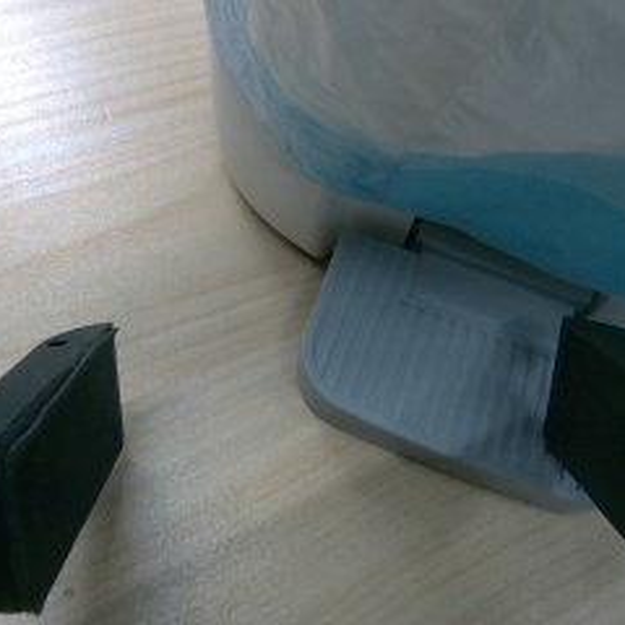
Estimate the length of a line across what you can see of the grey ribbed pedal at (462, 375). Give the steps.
Real size ~ 4.0 cm
Edges: (427, 465), (506, 269)
Size in pixels = sqrt((506 - 427)**2 + (465 - 269)**2) = 211 px
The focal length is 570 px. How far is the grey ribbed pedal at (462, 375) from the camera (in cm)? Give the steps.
Depth = focal length * real size / size in pixels = 570 * 4.0 / 211 = 10.8 cm
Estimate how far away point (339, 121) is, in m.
0.096
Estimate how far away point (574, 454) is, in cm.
8.7
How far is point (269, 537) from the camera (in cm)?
10.1
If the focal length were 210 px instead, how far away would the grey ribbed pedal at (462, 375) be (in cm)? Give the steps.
Depth = focal length * real size / size in pixels = 210 * 4.0 / 211 = 4.0 cm
